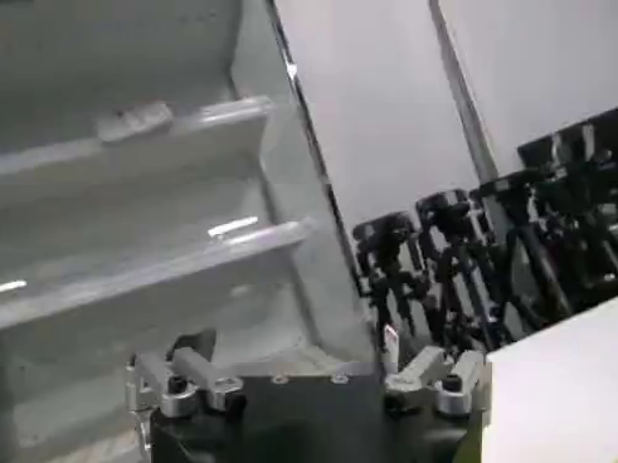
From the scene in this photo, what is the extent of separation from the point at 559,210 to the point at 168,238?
1.347 m

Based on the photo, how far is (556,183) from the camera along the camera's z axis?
1546 millimetres

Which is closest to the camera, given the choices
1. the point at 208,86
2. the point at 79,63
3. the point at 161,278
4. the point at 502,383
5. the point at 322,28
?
the point at 502,383

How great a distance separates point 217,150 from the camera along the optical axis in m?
1.247

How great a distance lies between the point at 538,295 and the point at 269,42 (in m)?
1.190

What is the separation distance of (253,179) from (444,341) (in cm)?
78.2

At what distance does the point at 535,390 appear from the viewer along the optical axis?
19.22 inches

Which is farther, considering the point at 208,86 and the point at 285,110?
the point at 208,86

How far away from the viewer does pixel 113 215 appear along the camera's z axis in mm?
1265

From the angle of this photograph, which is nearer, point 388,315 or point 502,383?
point 502,383

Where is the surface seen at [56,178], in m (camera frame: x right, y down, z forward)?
(-0.661, -0.140, 1.033)

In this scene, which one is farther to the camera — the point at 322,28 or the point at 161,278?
the point at 322,28

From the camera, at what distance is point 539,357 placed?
0.577 meters

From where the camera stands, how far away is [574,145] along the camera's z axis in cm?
176.0

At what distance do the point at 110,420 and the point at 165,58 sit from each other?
110.1 cm

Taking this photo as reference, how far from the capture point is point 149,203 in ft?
4.281

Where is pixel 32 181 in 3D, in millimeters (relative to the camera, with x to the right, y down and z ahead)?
(-705, -127, 1000)

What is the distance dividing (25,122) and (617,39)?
2.783 meters

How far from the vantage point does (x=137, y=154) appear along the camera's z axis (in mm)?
1048

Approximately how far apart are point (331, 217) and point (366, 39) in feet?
4.017

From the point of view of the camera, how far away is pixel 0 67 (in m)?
1.097

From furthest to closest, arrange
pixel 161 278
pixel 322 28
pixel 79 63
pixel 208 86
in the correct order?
pixel 322 28, pixel 208 86, pixel 79 63, pixel 161 278

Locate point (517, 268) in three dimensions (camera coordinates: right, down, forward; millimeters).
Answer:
(732, 132, 1519)
